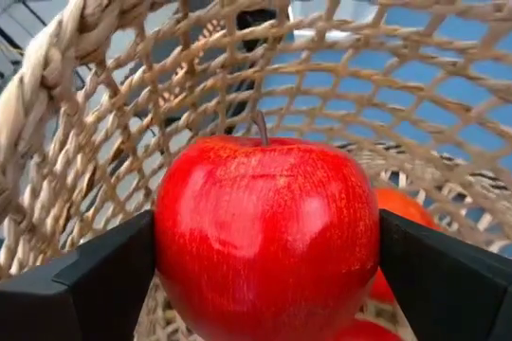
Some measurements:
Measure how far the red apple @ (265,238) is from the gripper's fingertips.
30mm.
